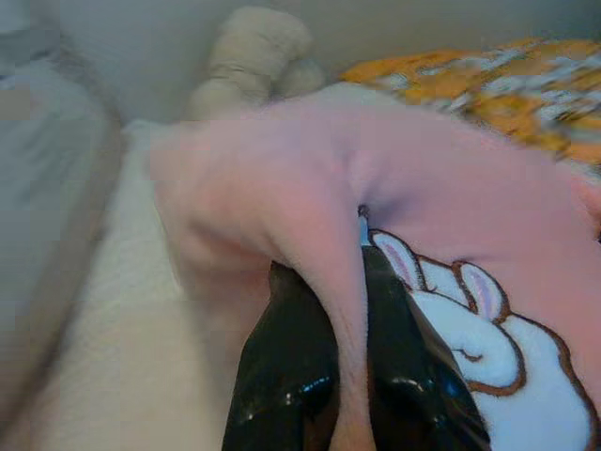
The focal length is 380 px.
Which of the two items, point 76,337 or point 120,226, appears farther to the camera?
point 120,226

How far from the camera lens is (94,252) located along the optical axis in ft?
1.93

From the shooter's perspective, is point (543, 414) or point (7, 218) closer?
point (543, 414)

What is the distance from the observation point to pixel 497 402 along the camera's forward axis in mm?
81

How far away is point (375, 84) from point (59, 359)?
1.04 metres

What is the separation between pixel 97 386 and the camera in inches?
15.00

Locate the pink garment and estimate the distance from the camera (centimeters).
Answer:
(450, 198), 13.1 centimeters

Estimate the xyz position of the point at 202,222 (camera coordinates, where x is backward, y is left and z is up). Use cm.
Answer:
(-10.8, 2.9, 0.1)

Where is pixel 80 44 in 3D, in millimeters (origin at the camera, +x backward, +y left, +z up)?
(-1001, 594, 480)

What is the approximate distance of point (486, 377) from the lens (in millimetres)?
85

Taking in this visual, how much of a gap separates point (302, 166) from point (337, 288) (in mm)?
35

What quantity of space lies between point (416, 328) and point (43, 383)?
1.533 ft

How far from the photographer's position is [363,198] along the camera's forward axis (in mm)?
111

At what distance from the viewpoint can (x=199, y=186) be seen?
113 mm

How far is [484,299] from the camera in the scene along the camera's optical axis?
4.23 inches

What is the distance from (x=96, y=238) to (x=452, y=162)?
2.051ft

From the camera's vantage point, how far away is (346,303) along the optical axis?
2.51 inches

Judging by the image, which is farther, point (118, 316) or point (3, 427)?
point (118, 316)
